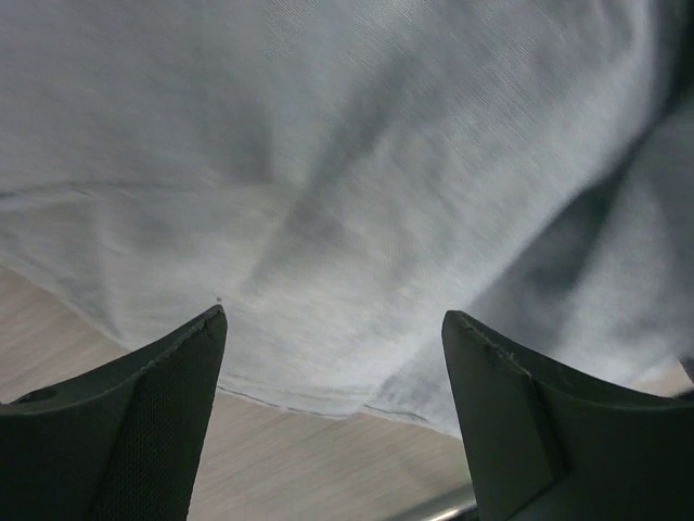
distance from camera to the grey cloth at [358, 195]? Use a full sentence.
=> The camera is separated from the grey cloth at [358, 195] by 17.8 cm.
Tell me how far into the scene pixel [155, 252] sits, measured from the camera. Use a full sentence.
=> The distance between the lens and pixel [155, 252] is 18.2 cm.
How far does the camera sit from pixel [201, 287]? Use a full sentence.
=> The distance from the camera to pixel [201, 287] is 19.5 cm.
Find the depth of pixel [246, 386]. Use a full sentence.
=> From where the picture was taken, pixel [246, 386] is about 23.6 cm away.
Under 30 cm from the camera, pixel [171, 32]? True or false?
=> true
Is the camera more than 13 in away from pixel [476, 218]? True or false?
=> false
